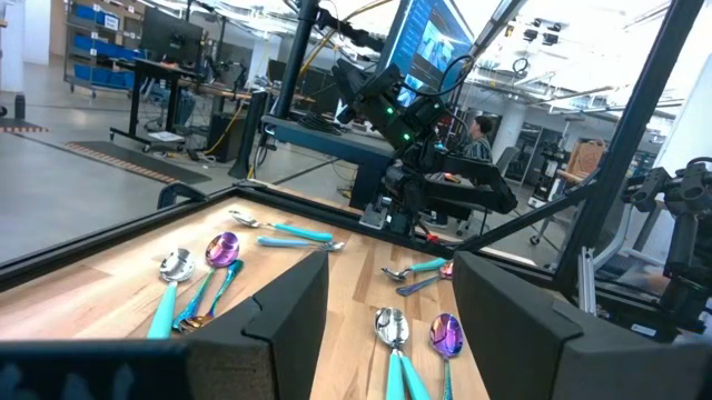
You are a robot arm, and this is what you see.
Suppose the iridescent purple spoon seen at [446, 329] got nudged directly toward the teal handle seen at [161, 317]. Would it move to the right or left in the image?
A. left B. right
A
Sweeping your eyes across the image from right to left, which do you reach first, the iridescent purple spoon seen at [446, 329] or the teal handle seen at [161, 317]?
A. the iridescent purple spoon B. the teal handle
A
